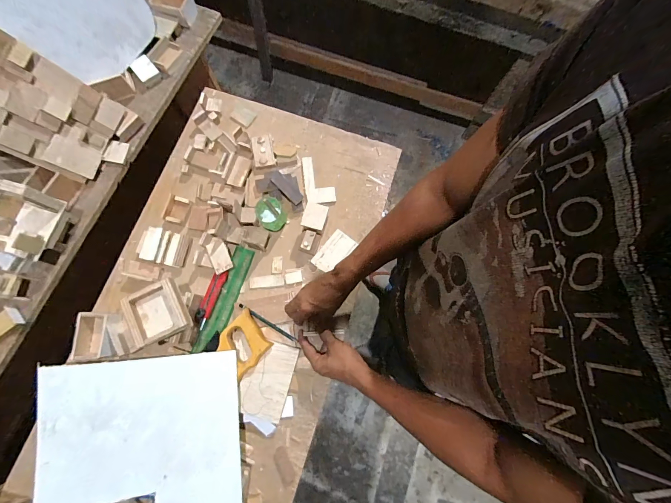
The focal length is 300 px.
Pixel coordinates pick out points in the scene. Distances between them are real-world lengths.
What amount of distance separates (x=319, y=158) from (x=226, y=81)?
1.30 metres

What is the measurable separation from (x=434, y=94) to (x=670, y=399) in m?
1.71

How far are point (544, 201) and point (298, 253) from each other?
0.51 metres

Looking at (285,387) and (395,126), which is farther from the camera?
(395,126)

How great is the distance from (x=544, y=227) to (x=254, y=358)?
20.04 inches

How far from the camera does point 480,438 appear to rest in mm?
360

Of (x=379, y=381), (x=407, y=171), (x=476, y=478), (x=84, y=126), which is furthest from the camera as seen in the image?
(x=407, y=171)

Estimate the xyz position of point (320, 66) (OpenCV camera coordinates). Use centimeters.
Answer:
(-7.8, -98.7, 159.4)

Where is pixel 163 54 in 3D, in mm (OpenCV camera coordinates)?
(-436, -499, 757)

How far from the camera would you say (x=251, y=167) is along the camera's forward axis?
719 mm

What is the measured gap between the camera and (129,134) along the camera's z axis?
0.71 meters

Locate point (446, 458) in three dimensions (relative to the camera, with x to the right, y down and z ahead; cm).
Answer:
(13.8, 25.8, 37.2)

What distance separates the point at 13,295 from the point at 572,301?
893 millimetres

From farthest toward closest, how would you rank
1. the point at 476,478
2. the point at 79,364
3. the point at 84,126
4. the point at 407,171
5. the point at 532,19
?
the point at 407,171, the point at 532,19, the point at 84,126, the point at 79,364, the point at 476,478

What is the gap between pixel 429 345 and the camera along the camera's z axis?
397 millimetres

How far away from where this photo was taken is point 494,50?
117.1 cm

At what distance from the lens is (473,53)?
123.6 cm

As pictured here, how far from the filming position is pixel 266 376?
577mm

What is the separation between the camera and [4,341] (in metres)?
0.60

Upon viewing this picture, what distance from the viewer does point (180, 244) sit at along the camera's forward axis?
673mm

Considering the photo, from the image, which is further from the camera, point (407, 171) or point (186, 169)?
point (407, 171)

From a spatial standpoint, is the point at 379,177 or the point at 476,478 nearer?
the point at 476,478

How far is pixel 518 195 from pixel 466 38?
1.28 metres
